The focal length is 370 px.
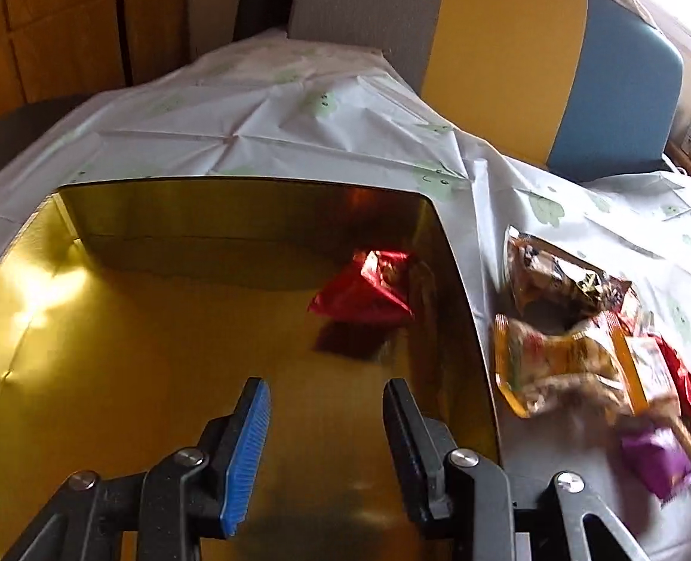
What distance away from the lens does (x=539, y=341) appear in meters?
0.199

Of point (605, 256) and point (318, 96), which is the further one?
point (318, 96)

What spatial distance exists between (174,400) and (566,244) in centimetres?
34.1

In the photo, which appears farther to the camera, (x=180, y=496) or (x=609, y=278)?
(x=609, y=278)

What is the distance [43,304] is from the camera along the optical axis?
0.193 metres

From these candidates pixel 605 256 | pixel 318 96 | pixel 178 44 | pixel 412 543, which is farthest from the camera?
pixel 178 44

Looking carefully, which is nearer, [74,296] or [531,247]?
[74,296]

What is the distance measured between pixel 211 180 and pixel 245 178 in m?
0.023

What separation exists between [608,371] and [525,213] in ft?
0.586

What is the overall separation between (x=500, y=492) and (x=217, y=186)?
0.222 metres

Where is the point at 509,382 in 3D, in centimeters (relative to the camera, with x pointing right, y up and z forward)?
(9.8, -6.0, 19.8)

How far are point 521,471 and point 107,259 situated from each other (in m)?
0.303

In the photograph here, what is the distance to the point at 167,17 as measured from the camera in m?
0.895

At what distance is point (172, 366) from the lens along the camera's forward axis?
184mm

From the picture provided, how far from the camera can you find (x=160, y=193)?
220 mm

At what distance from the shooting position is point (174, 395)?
6.80 inches

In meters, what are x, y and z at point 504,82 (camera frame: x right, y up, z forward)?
(0.401, 0.491, 0.755)

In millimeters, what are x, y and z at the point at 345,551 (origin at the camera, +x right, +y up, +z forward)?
(2, -123, 134)

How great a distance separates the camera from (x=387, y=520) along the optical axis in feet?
0.480

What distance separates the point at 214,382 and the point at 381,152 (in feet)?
0.895

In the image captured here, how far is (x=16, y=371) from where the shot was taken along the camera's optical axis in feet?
0.516

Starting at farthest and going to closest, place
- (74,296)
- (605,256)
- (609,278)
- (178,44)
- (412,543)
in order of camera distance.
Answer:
1. (178,44)
2. (605,256)
3. (609,278)
4. (74,296)
5. (412,543)

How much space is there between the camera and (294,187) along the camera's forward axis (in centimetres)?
22.5
